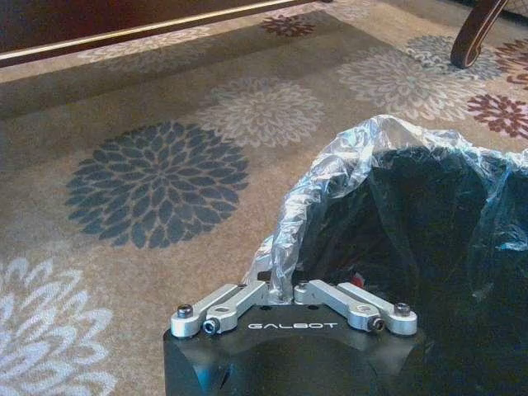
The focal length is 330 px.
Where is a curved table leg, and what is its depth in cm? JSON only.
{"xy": [464, 53], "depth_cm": 102.6}
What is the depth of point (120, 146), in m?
0.763
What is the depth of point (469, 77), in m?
1.038
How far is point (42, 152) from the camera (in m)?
0.741
